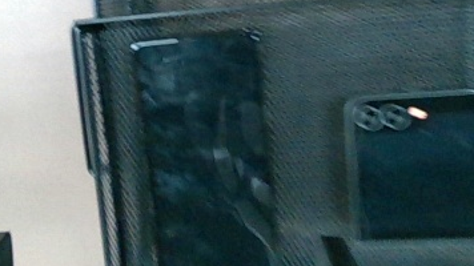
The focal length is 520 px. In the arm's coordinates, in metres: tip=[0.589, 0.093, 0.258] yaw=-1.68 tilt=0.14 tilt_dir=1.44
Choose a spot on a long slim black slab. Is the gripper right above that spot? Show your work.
Long slim black slab: at (205, 166)
Going straight down, the gripper lands at: (213, 141)
Offset right in the image: about -0.004 m
Offset up in the image: about -0.016 m
Image right, in the arm's axes = (cos(yaw), sin(yaw)) = (cos(-1.68), sin(-1.68)) = (-0.109, -0.994)
Image up, in the arm's axes = (-sin(yaw), cos(yaw)) = (0.994, -0.109)
Move = offset right * image right + offset up * image up = -0.004 * (-0.109, -0.994) + (-0.016) * (0.994, -0.109) = (-0.015, 0.006) m
Goal = tip + move = (0.589, 0.093) + (-0.015, 0.006) = (0.574, 0.099) m
Distance to move = sqrt((-0.015)^2 + 0.006^2) = 0.016 m
Lined up (within 0.02 m)? 0.016 < 0.02, so yes
